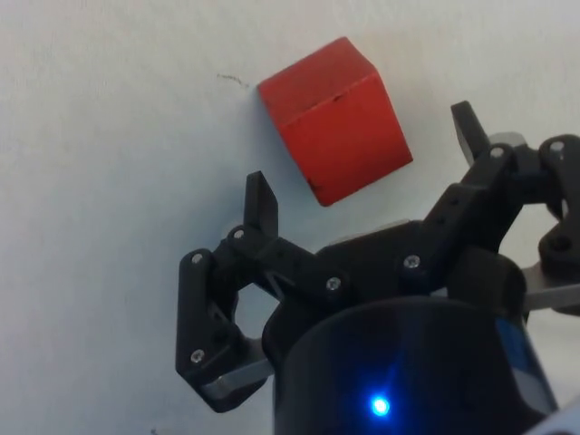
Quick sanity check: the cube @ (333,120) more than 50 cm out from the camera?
no
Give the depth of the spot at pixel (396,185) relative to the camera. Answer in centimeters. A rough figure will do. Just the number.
32
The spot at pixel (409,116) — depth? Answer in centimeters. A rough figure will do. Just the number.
30
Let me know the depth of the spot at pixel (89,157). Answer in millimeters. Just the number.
269
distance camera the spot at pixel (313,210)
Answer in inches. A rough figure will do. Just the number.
12
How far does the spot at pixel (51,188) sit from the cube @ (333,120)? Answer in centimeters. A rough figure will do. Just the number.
14
